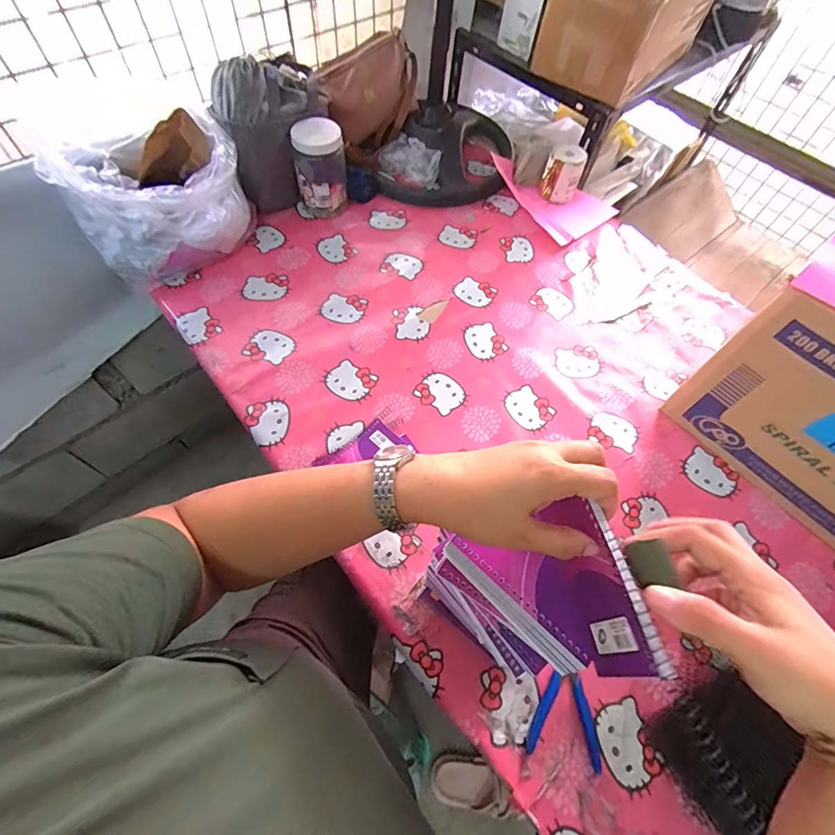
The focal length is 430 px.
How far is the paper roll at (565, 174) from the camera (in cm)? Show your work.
Edge pixels: (573, 144), (552, 203)
Physical size ≈ 14.5 cm
Size in the image = √((573 - 552)² + (203 - 144)²) = 63 px
Distance from the camera = focal length · physical size / size in the image = 430 · 14.5 / 63 = 99.0 cm
